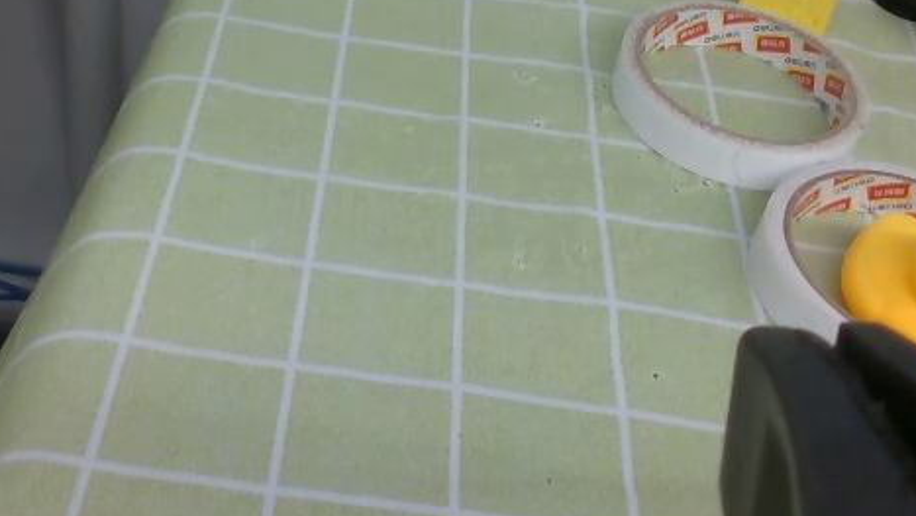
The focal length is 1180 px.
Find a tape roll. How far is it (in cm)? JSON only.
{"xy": [734, 157], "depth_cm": 42.3}
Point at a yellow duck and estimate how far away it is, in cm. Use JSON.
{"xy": [913, 279], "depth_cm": 36.7}
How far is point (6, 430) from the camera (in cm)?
32.3
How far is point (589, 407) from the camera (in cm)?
34.5
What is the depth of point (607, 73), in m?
0.469
